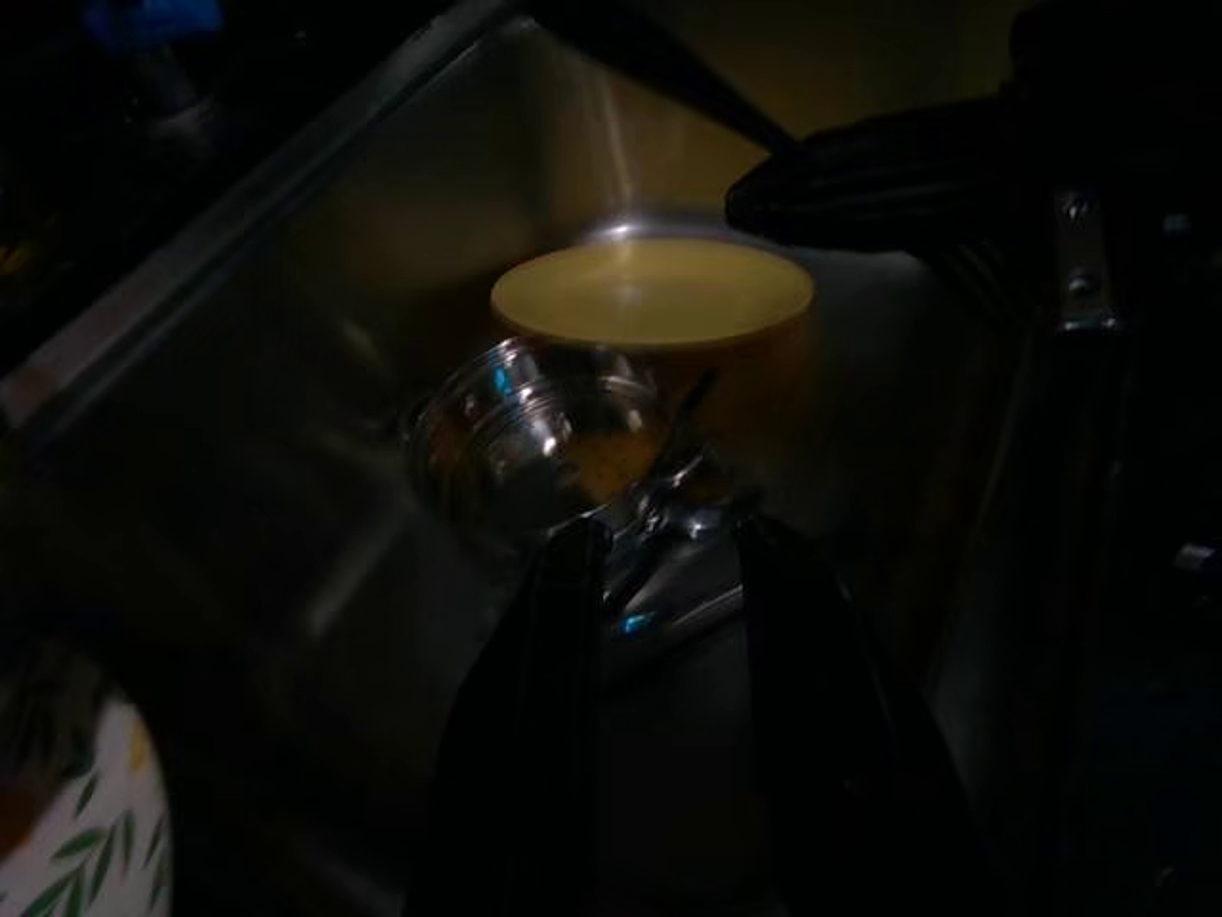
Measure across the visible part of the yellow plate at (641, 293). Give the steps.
True span ≈ 21.3 cm
Edges: (493, 293), (812, 293)
Span in the image = 812 - 493 = 319 px
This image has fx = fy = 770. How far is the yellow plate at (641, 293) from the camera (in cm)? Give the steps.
Distance = focal length * true span / span in the image = 770 * 21.3 / 319 = 51.4 cm
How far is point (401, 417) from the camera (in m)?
0.512
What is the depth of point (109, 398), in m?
0.342
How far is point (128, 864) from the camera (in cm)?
15.2
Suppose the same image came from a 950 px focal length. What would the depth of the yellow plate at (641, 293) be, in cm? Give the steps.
Distance = focal length * true span / span in the image = 950 * 21.3 / 319 = 63.4 cm
